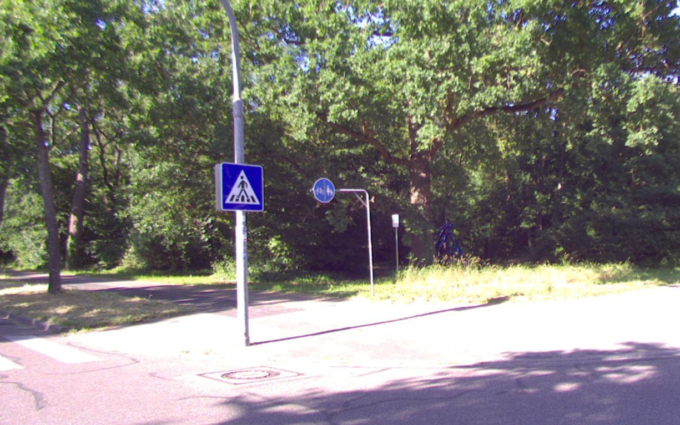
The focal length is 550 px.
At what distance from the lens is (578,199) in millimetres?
31383

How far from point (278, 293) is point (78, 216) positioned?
24.5m

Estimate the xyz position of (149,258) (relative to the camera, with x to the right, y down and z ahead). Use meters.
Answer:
(-9.60, 2.31, 29.48)

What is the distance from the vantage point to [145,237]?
30.2m

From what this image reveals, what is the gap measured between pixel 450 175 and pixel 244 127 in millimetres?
9165

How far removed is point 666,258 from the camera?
24.8 meters

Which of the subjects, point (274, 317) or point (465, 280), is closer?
point (274, 317)

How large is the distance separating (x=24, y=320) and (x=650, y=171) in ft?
110

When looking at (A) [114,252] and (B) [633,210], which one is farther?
(A) [114,252]

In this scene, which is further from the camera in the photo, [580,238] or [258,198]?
[580,238]

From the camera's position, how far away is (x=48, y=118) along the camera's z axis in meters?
18.8

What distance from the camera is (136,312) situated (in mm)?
13700

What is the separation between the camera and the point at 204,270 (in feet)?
102

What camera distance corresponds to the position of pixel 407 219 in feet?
84.5

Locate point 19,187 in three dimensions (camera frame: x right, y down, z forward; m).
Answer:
(-21.52, -1.54, 40.53)

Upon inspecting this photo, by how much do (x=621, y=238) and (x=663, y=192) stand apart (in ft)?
10.8

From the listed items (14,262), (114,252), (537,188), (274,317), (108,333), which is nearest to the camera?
(108,333)

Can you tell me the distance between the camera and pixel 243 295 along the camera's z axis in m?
17.5

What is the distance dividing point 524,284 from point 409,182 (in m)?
8.31

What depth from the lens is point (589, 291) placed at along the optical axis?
14215 mm

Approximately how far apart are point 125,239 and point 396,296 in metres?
26.0

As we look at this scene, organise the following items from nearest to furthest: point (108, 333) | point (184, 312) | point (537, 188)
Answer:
1. point (108, 333)
2. point (184, 312)
3. point (537, 188)

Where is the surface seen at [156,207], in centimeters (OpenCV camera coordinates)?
(-846, -19, 2709)
